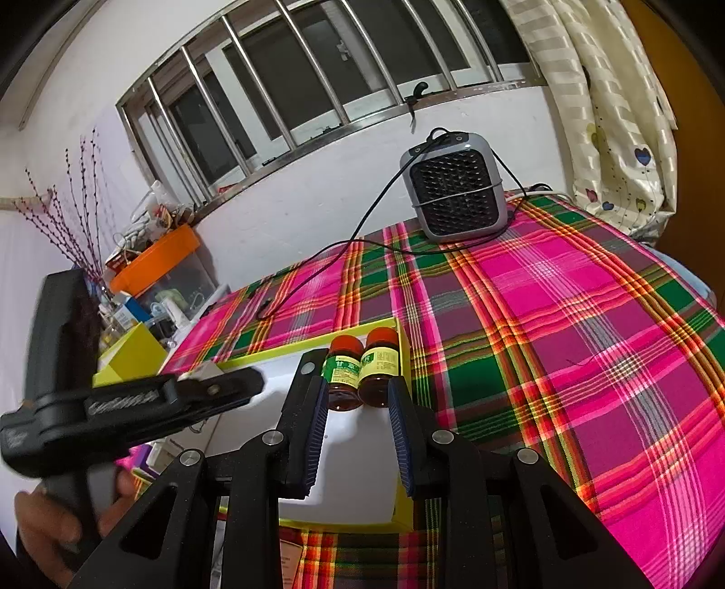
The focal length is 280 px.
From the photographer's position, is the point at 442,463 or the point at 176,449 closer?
the point at 442,463

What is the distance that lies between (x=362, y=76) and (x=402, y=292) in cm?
64.3

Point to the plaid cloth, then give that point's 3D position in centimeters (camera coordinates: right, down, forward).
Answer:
(589, 316), at (17.7, 0.3, 16.3)

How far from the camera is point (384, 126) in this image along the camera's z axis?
54.5 centimetres

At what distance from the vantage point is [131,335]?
0.42m

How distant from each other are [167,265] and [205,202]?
10.88 inches

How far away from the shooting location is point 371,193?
634mm

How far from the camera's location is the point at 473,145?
0.855 ft

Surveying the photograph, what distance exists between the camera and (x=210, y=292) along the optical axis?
72.1cm

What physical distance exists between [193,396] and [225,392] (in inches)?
1.08

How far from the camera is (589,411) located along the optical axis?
11.6cm

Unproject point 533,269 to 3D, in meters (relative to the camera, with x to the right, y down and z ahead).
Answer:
(0.170, -0.042, 0.237)

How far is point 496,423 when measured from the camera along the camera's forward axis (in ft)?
0.47

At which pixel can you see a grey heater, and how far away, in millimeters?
[457, 190], 298 millimeters

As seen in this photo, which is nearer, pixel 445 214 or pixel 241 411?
pixel 241 411

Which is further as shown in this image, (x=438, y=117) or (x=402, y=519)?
(x=438, y=117)

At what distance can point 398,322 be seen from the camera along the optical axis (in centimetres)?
20.8

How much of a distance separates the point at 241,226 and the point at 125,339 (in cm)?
42.6

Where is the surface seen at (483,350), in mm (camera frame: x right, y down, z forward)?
(91, 29, 194)
